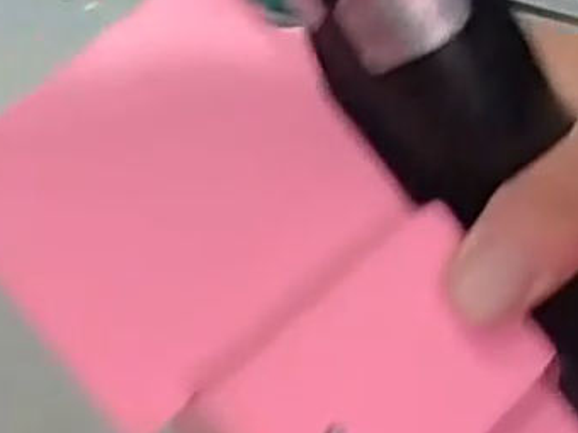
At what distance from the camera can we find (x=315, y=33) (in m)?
0.20

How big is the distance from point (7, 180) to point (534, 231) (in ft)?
0.32

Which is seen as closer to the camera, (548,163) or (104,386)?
(104,386)

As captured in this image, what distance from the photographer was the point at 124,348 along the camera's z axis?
7.35 inches

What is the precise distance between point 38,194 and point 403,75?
2.78 inches

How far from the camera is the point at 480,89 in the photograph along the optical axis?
205 millimetres

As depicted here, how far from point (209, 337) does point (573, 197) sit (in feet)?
0.24

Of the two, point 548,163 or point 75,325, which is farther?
point 548,163

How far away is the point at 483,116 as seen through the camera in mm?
209

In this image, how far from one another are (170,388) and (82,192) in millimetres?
38

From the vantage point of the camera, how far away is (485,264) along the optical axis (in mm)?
198

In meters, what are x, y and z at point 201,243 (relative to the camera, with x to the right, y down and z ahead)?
(-0.016, 0.005, 0.192)

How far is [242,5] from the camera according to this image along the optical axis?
0.20 meters

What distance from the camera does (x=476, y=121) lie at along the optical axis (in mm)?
209

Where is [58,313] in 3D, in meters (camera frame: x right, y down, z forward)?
(-0.039, 0.016, 0.184)

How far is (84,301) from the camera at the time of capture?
186 millimetres

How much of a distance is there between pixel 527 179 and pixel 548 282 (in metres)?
0.02

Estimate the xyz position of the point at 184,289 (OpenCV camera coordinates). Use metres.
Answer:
(-0.018, 0.013, 0.190)

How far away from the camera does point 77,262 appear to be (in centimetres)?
18.6
